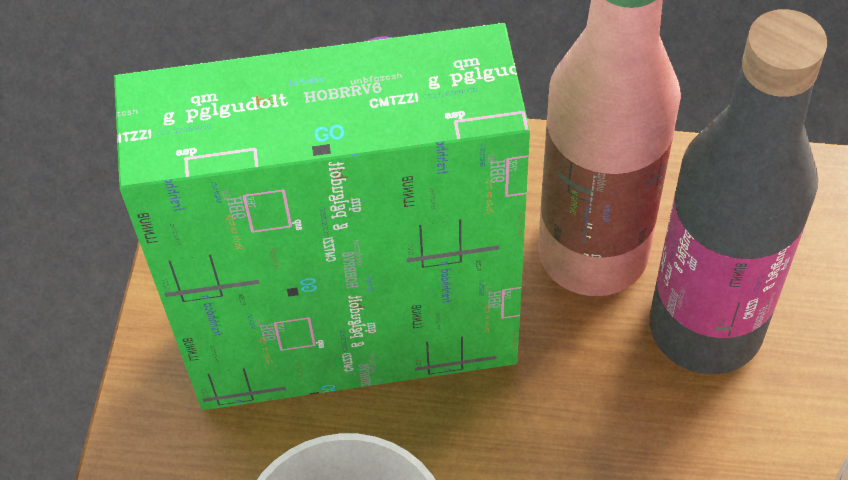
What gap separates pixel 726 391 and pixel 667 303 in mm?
62

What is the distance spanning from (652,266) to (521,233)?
0.524 feet

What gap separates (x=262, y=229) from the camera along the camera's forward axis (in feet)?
2.012

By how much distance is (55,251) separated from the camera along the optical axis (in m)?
1.846

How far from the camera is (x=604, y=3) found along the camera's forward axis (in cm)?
60.8

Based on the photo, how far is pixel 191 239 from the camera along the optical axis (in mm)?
612

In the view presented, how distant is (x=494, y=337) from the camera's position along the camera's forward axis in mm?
727

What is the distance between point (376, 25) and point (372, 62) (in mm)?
1439

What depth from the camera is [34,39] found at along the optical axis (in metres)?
2.027

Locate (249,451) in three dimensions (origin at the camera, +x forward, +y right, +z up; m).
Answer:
(0.735, -0.087, -0.106)

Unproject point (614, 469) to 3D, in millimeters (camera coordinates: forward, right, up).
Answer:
(725, 94, -113)

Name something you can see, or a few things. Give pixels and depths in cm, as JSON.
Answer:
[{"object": "bottle", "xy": [741, 204], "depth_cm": 62.5}]

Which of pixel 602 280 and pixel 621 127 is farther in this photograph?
pixel 602 280

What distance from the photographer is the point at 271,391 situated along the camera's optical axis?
74.1 centimetres

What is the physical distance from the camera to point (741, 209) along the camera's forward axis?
62.7 centimetres

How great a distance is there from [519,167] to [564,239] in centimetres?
14.5

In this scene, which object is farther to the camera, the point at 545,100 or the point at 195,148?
the point at 545,100

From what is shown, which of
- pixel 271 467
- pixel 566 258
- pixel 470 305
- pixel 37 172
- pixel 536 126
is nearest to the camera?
pixel 271 467
